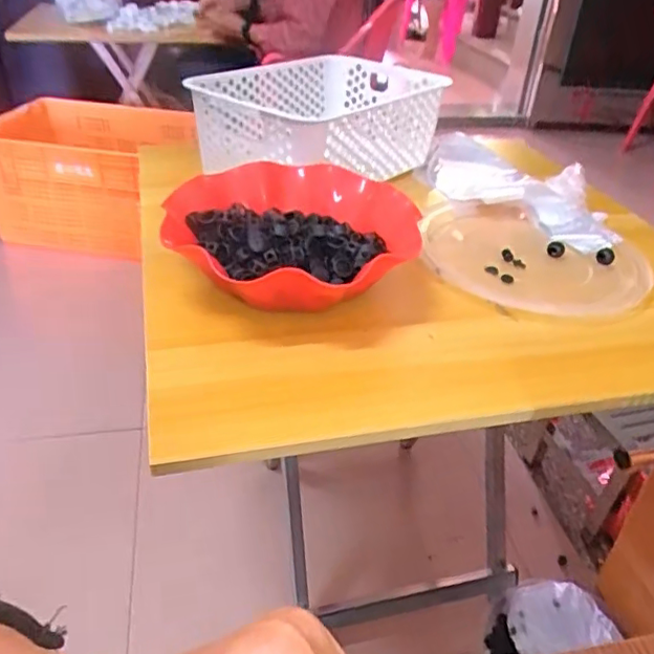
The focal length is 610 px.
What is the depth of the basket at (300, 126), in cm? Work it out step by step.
Opposite edges: (182, 84), (442, 96)
Actual size ≈ 36.6 cm
Size in the image = √((442 − 182)² + (96 − 84)²) = 260 px
Distance from the camera = focal length × actual size ÷ size in the image = 610 × 36.6 ÷ 260 = 85.9 cm
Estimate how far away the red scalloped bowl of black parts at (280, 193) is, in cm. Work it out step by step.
Opposite edges: (159, 235), (421, 235)
Actual size ≈ 24.9 cm
Size in the image = 421 − 159 = 262 px
Distance from the camera = focal length × actual size ÷ size in the image = 610 × 24.9 ÷ 262 = 58.0 cm
